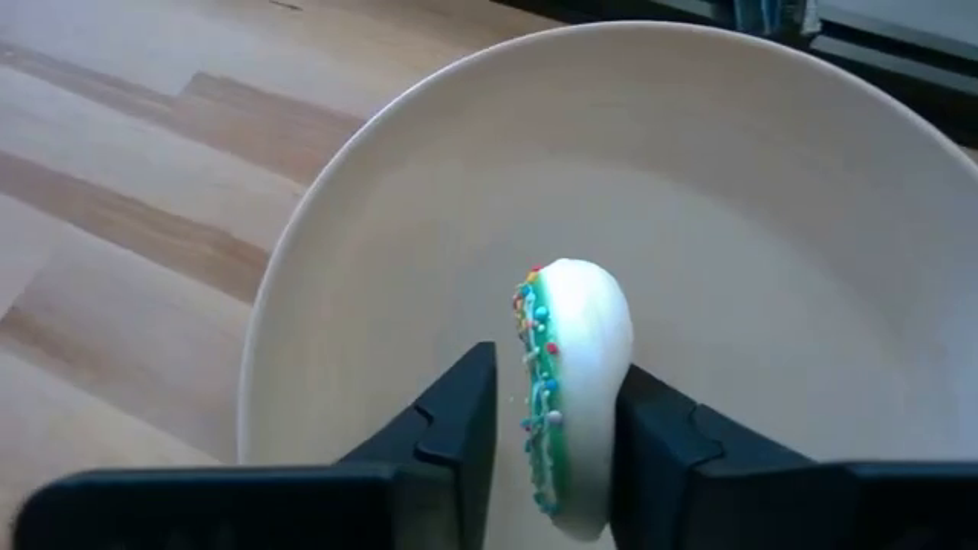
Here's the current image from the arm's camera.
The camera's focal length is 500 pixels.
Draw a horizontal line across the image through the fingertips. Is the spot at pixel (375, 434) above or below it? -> In the image, the spot at pixel (375, 434) is below the fingertips.
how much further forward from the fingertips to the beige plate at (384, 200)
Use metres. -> Estimated 0.050 m.
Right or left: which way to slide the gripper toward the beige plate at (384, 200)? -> Should be left.
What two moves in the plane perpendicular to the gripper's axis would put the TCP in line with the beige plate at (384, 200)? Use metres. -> Move the gripper 0.044 m to the left and 0.025 m up.
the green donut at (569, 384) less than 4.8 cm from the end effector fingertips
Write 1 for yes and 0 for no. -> 1
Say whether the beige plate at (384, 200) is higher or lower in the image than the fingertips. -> The beige plate at (384, 200) is higher in the image.
